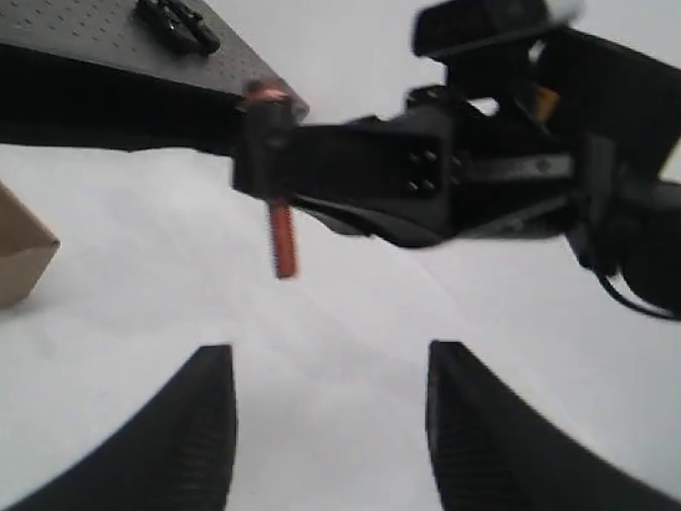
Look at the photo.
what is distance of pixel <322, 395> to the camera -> 49.3 cm
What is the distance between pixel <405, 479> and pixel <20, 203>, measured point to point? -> 33.6 cm
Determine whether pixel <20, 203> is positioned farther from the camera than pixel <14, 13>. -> no
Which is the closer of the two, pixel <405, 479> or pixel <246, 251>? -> pixel <405, 479>
